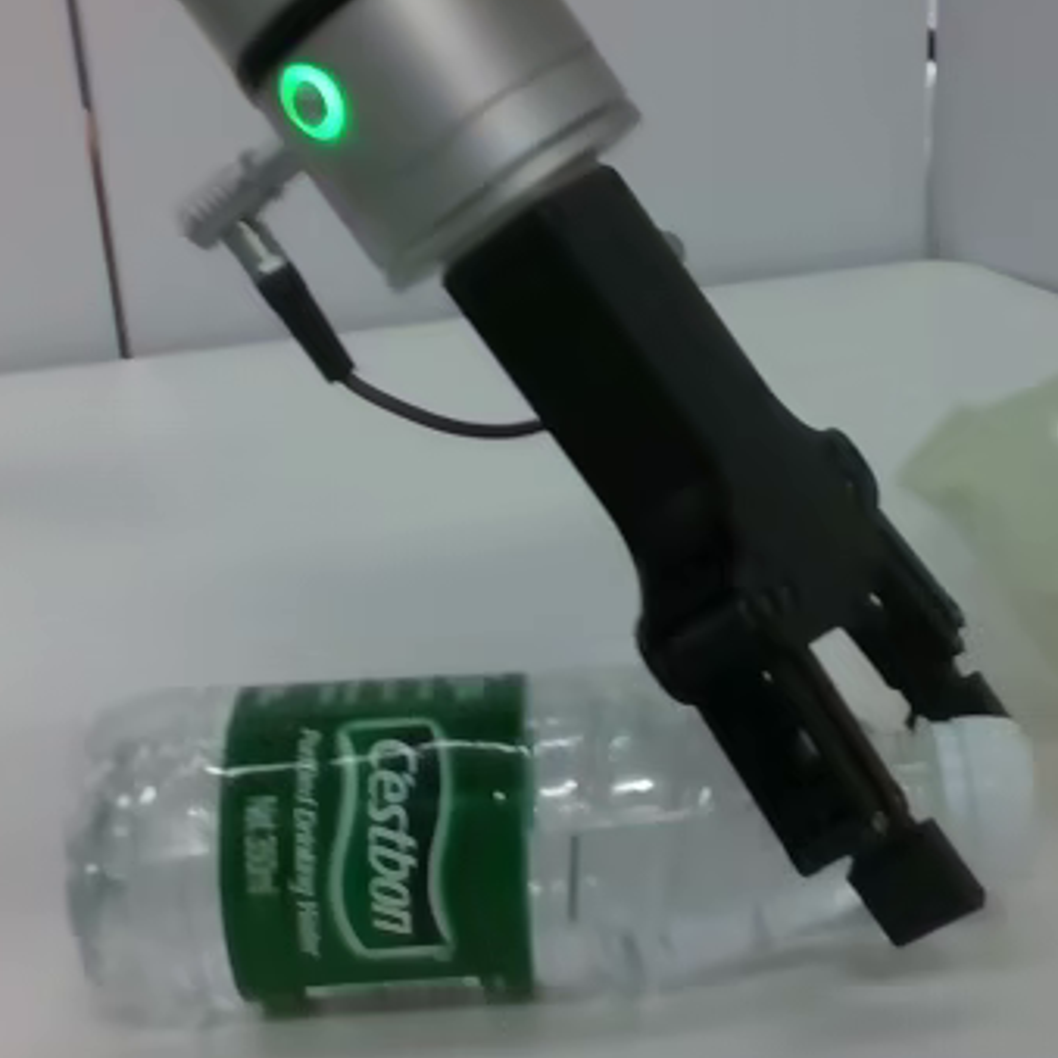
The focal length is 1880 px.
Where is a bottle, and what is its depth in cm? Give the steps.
Pixel: (469, 834)
Edges: (449, 683), (470, 991)
Size in the image = √((470 − 449)² + (991 − 683)²) = 309 px
Actual size ≈ 5.6 cm
Distance from the camera = focal length × actual size ÷ size in the image = 1880 × 5.6 ÷ 309 = 34.1 cm
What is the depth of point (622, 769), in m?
0.34
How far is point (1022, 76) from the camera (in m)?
0.89
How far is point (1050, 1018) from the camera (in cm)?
35.0
